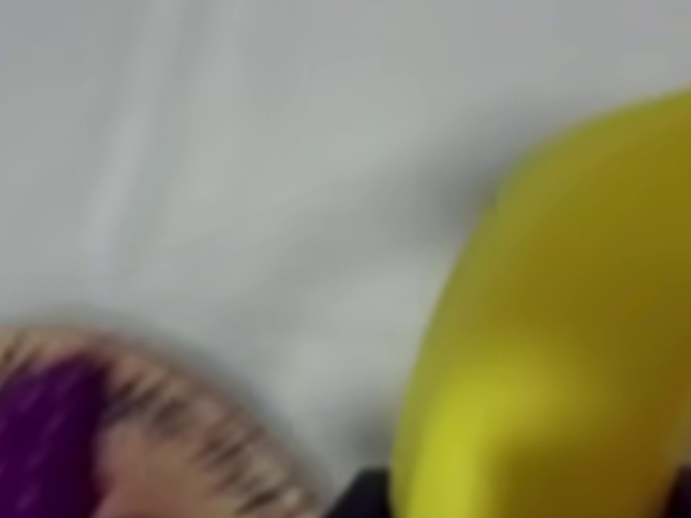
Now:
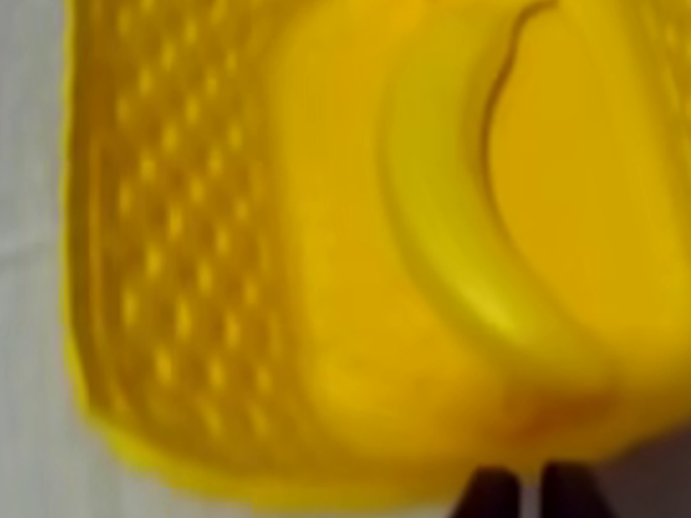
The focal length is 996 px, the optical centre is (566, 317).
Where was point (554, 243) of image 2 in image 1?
out of view
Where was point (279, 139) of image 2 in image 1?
out of view
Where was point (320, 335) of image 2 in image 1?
out of view
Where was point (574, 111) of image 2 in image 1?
out of view
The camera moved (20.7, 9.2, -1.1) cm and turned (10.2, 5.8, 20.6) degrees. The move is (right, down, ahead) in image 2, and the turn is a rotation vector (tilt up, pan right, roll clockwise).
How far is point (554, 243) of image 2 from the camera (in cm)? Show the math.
Match in image 1: out of view, so can't triangulate
Depth by eye ≈ 31.2 cm
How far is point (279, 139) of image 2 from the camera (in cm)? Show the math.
Match in image 1: out of view, so can't triangulate
Depth by eye ≈ 32.0 cm
